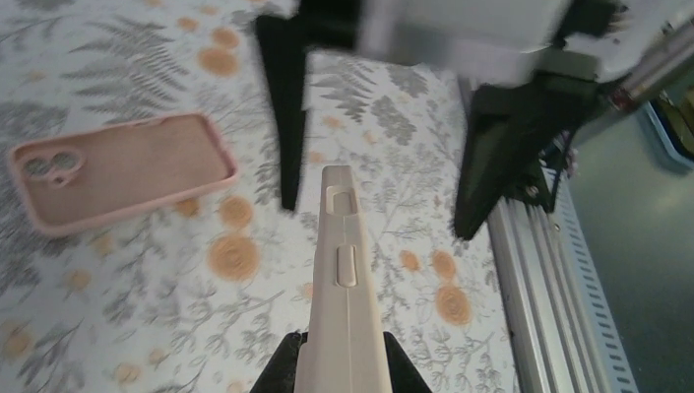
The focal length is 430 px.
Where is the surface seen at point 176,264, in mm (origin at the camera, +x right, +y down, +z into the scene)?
(-123, 49, 301)

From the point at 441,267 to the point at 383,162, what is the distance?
124 mm

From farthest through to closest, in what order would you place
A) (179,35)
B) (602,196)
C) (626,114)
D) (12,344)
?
(626,114) → (602,196) → (179,35) → (12,344)

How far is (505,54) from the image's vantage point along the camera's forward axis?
96 mm

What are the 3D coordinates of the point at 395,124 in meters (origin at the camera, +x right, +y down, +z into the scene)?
(0.055, -0.083, 0.498)

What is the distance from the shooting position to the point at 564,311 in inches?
17.71

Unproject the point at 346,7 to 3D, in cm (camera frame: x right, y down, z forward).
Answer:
(-0.1, -6.7, 15.2)

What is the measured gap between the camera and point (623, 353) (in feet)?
1.48

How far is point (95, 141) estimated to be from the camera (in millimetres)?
322

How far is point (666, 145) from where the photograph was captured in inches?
31.04

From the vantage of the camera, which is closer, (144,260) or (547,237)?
(144,260)

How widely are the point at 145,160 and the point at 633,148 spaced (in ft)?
2.51

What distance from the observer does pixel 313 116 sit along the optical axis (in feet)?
1.46

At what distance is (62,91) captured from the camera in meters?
0.33

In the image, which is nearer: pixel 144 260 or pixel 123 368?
pixel 123 368

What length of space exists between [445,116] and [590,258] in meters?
0.24

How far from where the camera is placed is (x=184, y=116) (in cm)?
37.1

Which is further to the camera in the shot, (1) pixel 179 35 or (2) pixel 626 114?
(2) pixel 626 114

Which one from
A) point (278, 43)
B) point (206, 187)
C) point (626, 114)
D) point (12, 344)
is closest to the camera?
point (278, 43)

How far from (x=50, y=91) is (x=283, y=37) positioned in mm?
283

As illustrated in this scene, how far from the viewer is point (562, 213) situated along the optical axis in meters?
0.54

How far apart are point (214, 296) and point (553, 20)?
0.27 metres

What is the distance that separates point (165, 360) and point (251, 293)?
74mm
